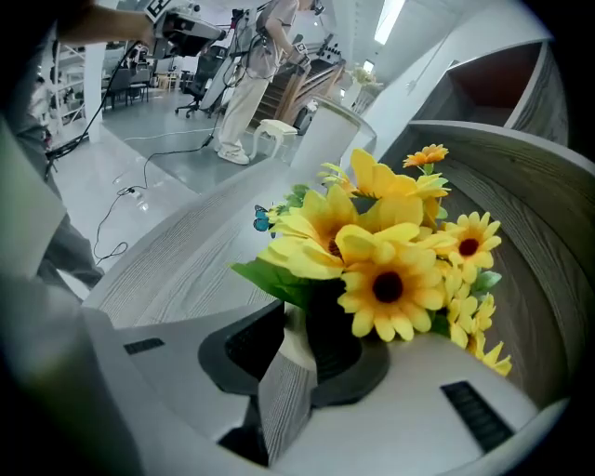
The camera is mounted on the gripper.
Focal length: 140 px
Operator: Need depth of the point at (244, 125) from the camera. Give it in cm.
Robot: About 91.9 centimeters
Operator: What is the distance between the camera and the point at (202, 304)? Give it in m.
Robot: About 0.152 meters
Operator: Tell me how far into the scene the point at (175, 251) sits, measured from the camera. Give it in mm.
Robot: About 172 millimeters
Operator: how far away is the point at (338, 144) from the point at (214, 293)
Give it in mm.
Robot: About 953 millimeters
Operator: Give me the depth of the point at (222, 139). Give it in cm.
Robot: About 95.3 centimeters
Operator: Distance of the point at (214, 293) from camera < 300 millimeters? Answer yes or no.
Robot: Yes
